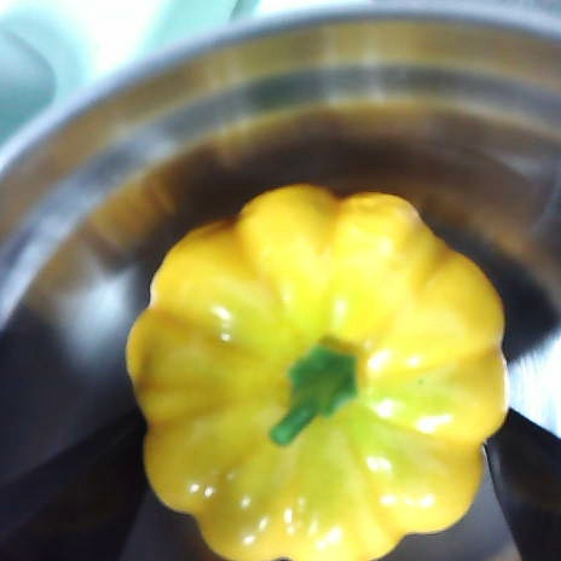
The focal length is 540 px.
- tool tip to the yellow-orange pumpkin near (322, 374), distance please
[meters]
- around 0.026m
